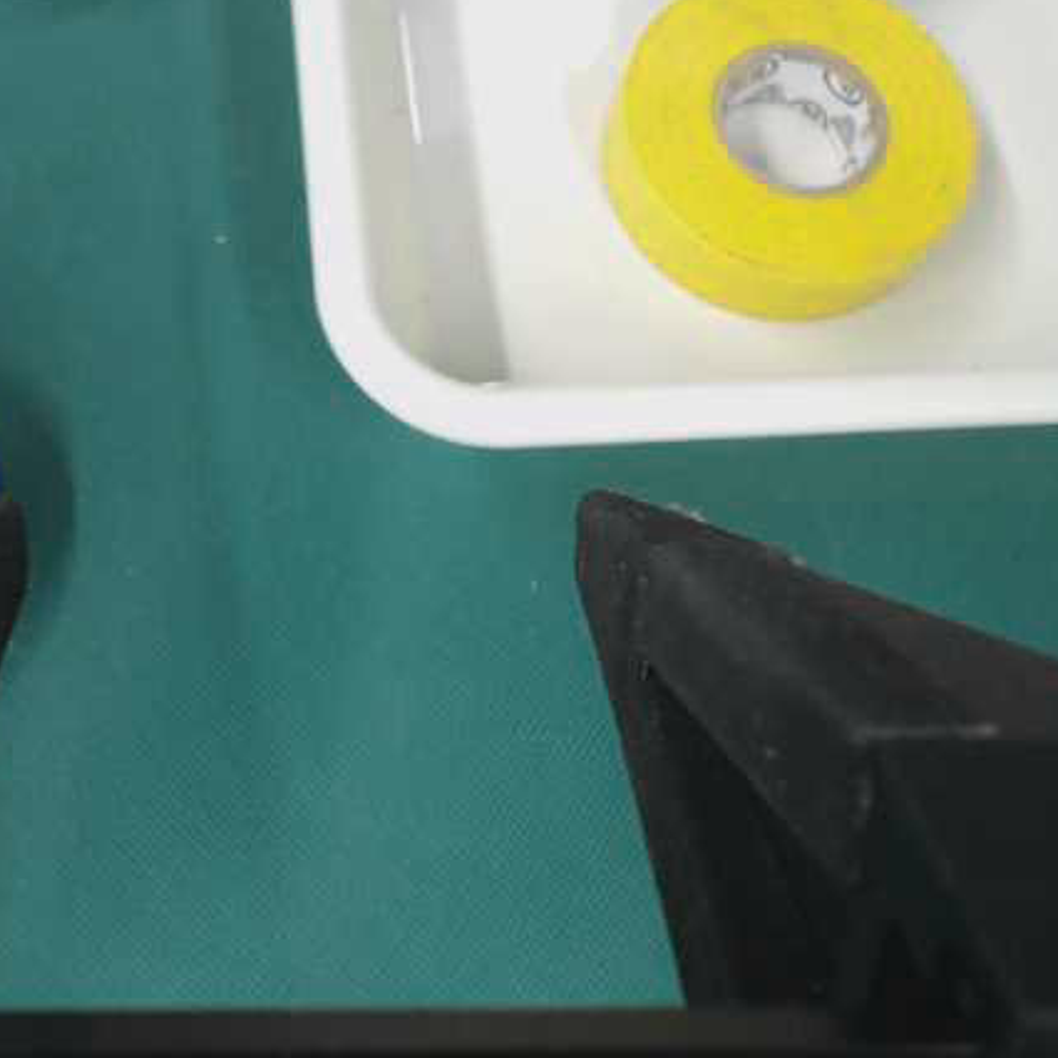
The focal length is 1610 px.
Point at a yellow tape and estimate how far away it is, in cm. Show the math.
Pixel: (773, 252)
Edges: (653, 23), (916, 263)
Size in the image = sqrt((916 - 653)**2 + (263 - 23)**2) = 356 px
True size ~ 7.4 cm
Distance = focal length * true size / size in the image = 1610 * 7.4 / 356 = 33.5 cm
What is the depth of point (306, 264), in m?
0.34
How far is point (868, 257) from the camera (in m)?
0.32
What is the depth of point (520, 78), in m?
0.35
